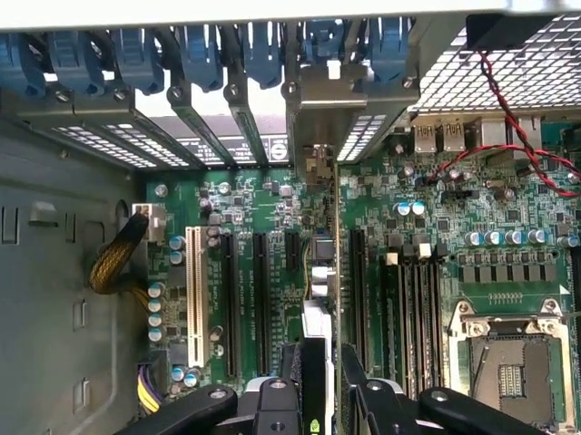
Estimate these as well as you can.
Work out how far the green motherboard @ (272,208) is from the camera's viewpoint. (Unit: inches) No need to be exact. Roughly 9in
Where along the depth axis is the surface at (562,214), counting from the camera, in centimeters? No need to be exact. Roughly 23cm
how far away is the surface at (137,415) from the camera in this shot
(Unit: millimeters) Roughly 221mm
